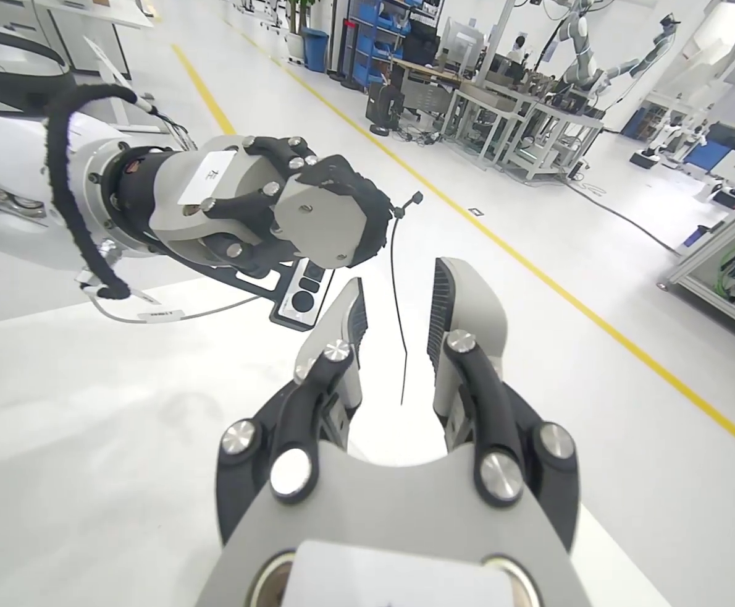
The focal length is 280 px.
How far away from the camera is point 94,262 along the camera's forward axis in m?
0.13

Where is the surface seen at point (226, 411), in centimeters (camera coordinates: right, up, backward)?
(-16.8, -12.9, -37.3)

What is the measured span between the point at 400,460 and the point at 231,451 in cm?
34.9

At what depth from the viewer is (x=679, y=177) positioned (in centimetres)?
442.5

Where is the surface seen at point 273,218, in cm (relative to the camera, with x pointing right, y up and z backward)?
(-4.4, 4.2, -13.5)

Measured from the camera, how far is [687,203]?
12.267 ft

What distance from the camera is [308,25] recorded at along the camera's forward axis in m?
4.33

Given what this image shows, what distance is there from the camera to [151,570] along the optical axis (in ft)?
0.93

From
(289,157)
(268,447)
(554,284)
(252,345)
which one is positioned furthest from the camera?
(554,284)

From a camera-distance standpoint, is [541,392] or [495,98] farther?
[495,98]

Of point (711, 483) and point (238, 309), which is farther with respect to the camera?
point (711, 483)

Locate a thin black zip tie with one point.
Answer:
(399,212)

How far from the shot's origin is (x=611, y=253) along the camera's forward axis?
2.38 metres

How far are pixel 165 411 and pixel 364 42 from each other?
216.95 inches

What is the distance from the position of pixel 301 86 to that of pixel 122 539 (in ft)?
16.12

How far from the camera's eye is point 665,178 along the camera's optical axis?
432.1cm

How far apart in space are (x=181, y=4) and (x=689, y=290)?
378.07 inches

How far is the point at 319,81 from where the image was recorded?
423.3 centimetres
